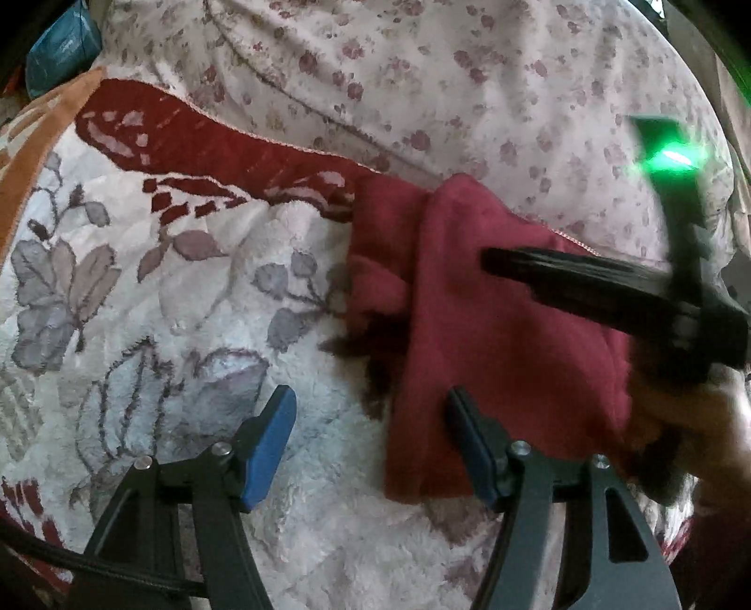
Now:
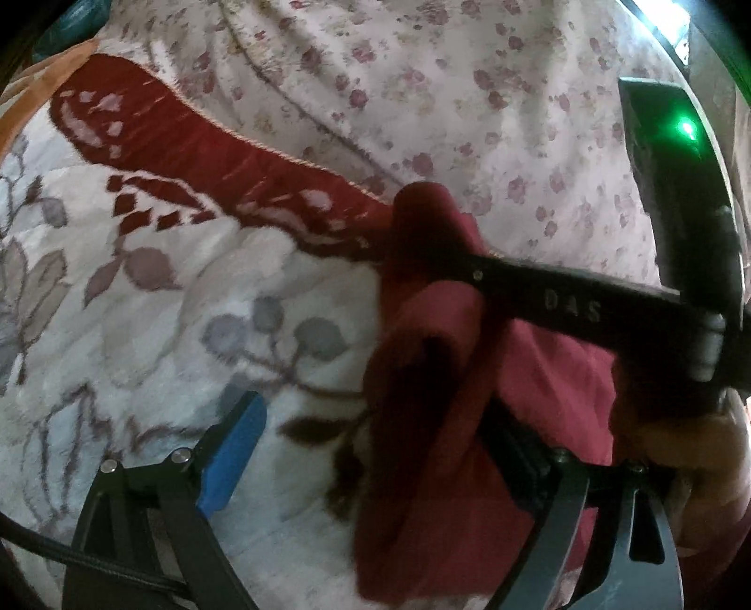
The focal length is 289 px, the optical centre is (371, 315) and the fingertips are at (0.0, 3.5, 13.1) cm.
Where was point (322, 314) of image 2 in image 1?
[347, 262]
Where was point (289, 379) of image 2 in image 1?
[325, 310]
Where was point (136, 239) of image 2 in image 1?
[178, 226]
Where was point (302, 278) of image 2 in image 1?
[328, 237]
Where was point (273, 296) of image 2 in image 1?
[306, 251]
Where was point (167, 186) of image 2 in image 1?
[198, 182]
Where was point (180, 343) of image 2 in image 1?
[232, 290]
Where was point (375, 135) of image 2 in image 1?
[374, 120]
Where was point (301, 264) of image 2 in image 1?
[325, 227]
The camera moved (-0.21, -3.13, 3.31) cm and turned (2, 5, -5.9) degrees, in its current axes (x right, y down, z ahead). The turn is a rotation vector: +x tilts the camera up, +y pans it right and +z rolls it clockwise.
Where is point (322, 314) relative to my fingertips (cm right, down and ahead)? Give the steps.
Match in image 1: (347, 262)
Lens distortion: small
Without the rotation = (347, 262) rotated by (-2, -5, 5.9) degrees = (327, 268)
Shift in y = 268 - 314 = -46 px
Pixels from centre = 268 - 315 = -47 px
Depth = (focal length · move down - pixels from centre · move ahead) / shift = (289 · (-3.13) - (-47) · 3.31) / (-46) = (-904.57 - (-155.57)) / (-46) = -749 / (-46) = 16.3 cm
Right of the camera = (x - centre x) · depth / focal length = (322 - 371) · 16.3 / 289 = -2.8 cm
Down from the camera = (y - centre y) · depth / focal length = (314 - 315) · 16.3 / 289 = -0.1 cm
Offset = (right, down, depth) - fingertips = (-2.8, -0.1, 16.3) - (0.0, 3.5, 13.1) = (-2.8, -3.6, 3.2) cm
Would closing now pinch that exact spot? no
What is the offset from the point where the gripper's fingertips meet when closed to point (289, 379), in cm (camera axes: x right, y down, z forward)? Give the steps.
Match in image 1: (325, 310)
Lens distortion: small
Without the rotation = (325, 310) rotated by (-2, -5, 5.9) degrees = (299, 314)
Shift in y = 314 - 379 = -65 px
Pixels from centre = 314 - 315 = -1 px
Depth = (focal length · move down - pixels from centre · move ahead) / shift = (289 · (-3.13) - (-1) · 3.31) / (-65) = (-904.57 - (-3.31)) / (-65) = -901.26 / (-65) = 13.9 cm
Right of the camera ≈ -4.1 cm
Down from the camera ≈ 3.2 cm
Offset = (right, down, depth) - fingertips = (-4.1, 3.2, 13.9) - (0.0, 3.5, 13.1) = (-4.1, -0.3, 0.8) cm
Would closing now pinch that exact spot? maybe
